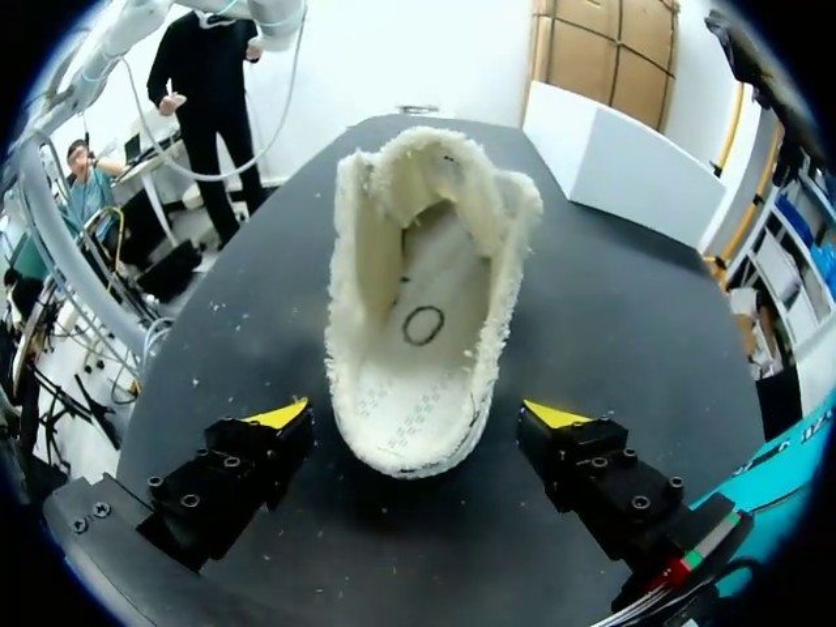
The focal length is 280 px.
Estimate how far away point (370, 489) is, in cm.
11.9
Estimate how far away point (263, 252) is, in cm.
22.7
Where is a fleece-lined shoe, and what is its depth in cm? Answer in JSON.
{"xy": [423, 286], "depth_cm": 18.9}
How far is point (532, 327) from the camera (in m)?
0.18
